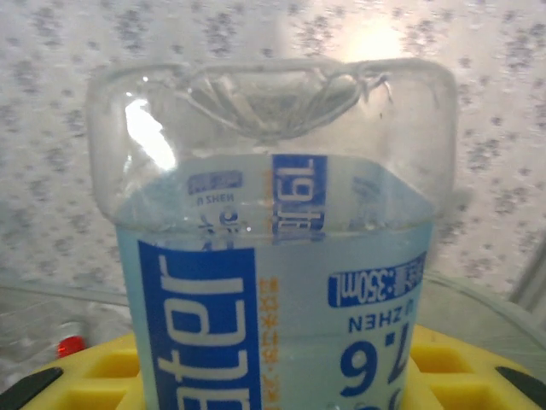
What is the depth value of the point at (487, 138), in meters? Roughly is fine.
0.42 meters
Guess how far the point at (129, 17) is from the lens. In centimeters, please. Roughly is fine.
41 centimeters
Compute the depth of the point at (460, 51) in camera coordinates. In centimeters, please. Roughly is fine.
38 centimeters
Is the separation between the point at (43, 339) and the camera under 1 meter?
Yes
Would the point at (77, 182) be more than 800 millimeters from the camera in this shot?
No
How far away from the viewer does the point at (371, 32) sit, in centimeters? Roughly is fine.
38 centimeters
